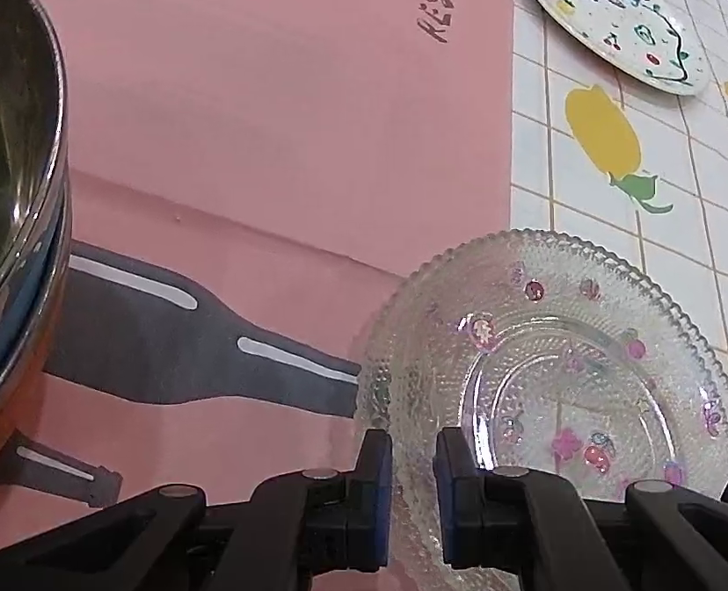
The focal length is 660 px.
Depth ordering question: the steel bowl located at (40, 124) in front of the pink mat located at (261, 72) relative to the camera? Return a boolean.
true

